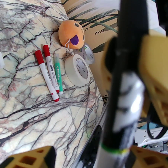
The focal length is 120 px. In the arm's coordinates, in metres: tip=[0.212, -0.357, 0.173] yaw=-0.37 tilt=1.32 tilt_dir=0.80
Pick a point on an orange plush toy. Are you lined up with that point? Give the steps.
Orange plush toy: pixel (71, 35)
Where the gripper would land if lowered straight down: (6, 147)
Gap right in the picture: about 0.055 m
Gap up in the picture: about 0.350 m
Picture right, in the arm's axes = (cos(yaw), sin(yaw)) = (cos(-0.37), sin(-0.37)) = (0.932, -0.362)
Picture up, in the arm's axes = (-sin(yaw), cos(yaw)) = (0.362, 0.932)
Move = gap right * picture right + gap up * picture up = 0.055 * (0.932, -0.362) + 0.350 * (0.362, 0.932) = (0.178, 0.306) m
New position = tip + move = (0.212, -0.357) + (0.178, 0.306) = (0.390, -0.051) m
Distance to move = sqrt(0.178^2 + 0.306^2) = 0.354 m
Lined up (within 0.02 m)? 0.354 >= 0.02, so no
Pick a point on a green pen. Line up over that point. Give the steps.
Green pen: pixel (58, 75)
Where the gripper would land if lowered straight down: (6, 147)
Gap right in the picture: about 0.092 m
Gap up in the picture: about 0.224 m
Picture right, in the arm's axes = (cos(yaw), sin(yaw)) = (cos(-0.37), sin(-0.37)) = (0.932, -0.362)
Picture up, in the arm's axes = (-sin(yaw), cos(yaw)) = (0.362, 0.932)
Move = gap right * picture right + gap up * picture up = 0.092 * (0.932, -0.362) + 0.224 * (0.362, 0.932) = (0.167, 0.175) m
New position = tip + move = (0.212, -0.357) + (0.167, 0.175) = (0.379, -0.182) m
Distance to move = sqrt(0.167^2 + 0.175^2) = 0.242 m
Lined up already (within 0.02 m)? 0.242 >= 0.02, so no
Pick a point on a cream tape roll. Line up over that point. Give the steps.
Cream tape roll: pixel (77, 69)
Where the gripper would land if lowered straight down: (6, 147)
Gap right in the picture: about 0.143 m
Gap up in the picture: about 0.279 m
Picture right, in the arm's axes = (cos(yaw), sin(yaw)) = (cos(-0.37), sin(-0.37)) = (0.932, -0.362)
Picture up, in the arm's axes = (-sin(yaw), cos(yaw)) = (0.362, 0.932)
Move = gap right * picture right + gap up * picture up = 0.143 * (0.932, -0.362) + 0.279 * (0.362, 0.932) = (0.234, 0.208) m
New position = tip + move = (0.212, -0.357) + (0.234, 0.208) = (0.446, -0.149) m
Distance to move = sqrt(0.234^2 + 0.208^2) = 0.313 m
Lined up already (within 0.02 m)? 0.313 >= 0.02, so no
